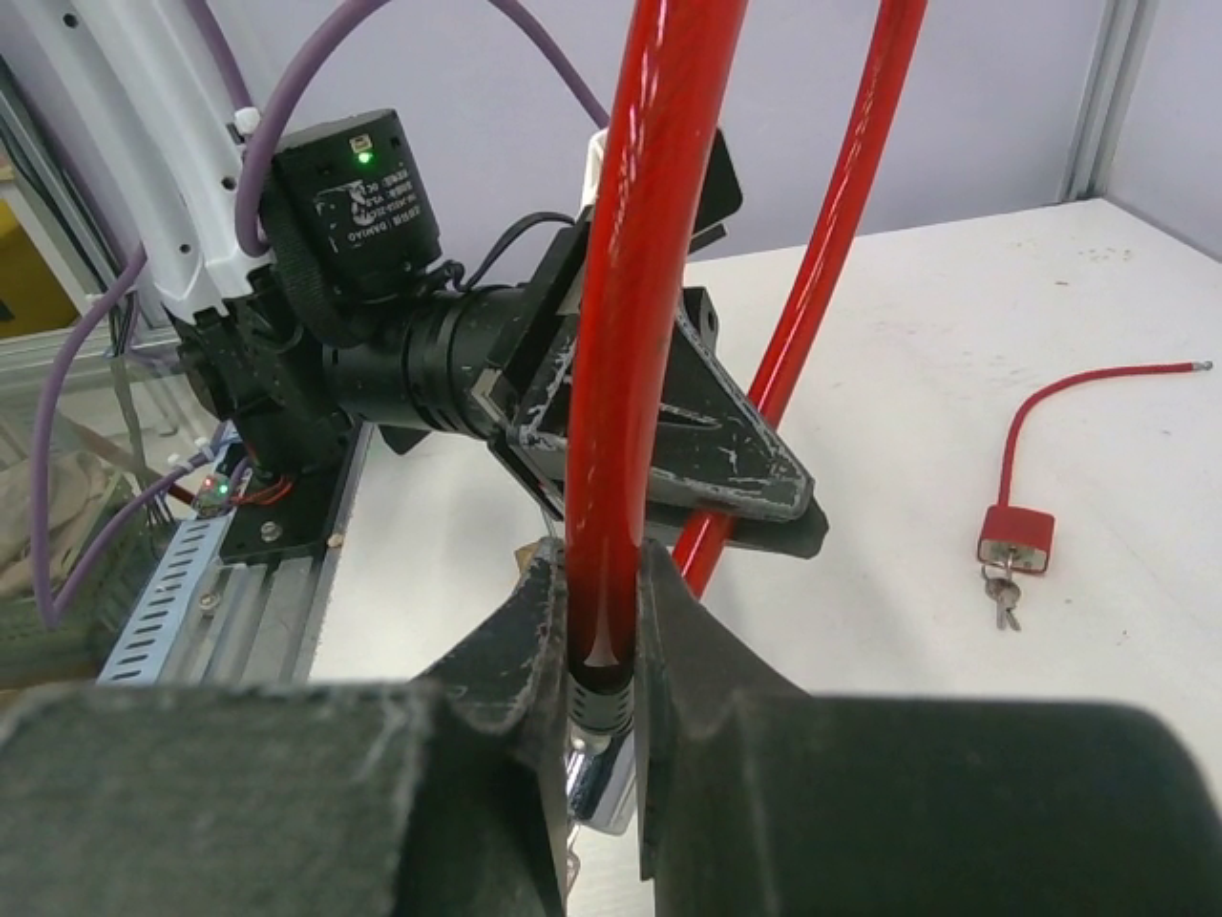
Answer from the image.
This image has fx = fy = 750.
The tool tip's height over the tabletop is 0.209 m.
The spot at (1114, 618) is 0.000 m above the tabletop.
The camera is 0.316 m above the tabletop.
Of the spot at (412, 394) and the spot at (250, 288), the spot at (412, 394) is lower.
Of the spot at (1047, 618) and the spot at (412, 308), the spot at (412, 308) is higher.
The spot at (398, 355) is 0.183 m above the tabletop.
